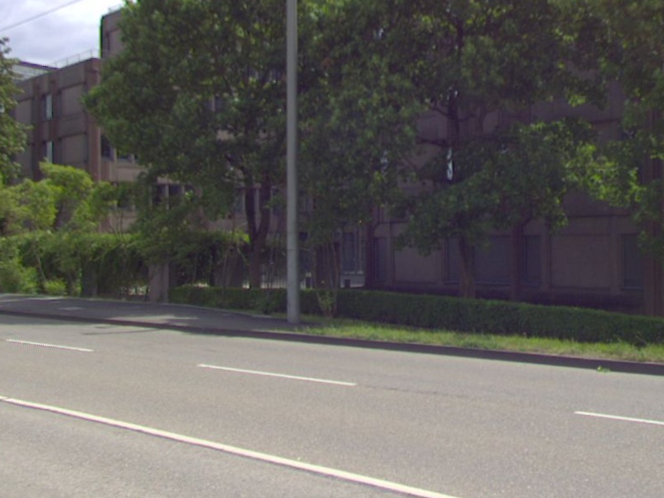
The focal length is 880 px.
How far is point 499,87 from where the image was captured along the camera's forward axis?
731 inches

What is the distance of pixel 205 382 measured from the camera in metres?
10.8

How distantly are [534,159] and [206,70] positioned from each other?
9.94 metres

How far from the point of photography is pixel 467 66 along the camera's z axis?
18.9 m

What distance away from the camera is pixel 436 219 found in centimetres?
1936

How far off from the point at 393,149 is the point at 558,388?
9.47m

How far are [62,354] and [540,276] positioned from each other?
19.0 meters

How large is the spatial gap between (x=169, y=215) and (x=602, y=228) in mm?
13569

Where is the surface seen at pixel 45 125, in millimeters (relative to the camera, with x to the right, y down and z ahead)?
(-18656, -7891, 59282)

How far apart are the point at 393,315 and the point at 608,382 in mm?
12192

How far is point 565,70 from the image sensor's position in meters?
21.4

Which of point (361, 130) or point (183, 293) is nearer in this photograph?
point (361, 130)

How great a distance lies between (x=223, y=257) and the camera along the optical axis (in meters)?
30.8

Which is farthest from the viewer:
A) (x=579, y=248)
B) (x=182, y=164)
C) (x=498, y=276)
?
(x=498, y=276)

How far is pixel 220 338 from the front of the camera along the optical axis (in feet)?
57.8

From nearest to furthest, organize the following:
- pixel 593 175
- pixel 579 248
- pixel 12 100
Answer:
pixel 593 175 < pixel 579 248 < pixel 12 100

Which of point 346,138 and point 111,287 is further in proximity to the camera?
point 111,287

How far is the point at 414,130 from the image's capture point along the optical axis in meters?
19.1

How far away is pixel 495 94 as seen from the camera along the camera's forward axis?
21646mm

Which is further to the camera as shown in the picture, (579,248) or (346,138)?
(579,248)

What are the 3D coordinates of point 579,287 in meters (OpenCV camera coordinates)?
(8.22, 1.24, 28.64)

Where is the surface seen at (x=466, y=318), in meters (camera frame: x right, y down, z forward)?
(3.25, 1.62, 20.88)

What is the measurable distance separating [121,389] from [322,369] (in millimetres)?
2931
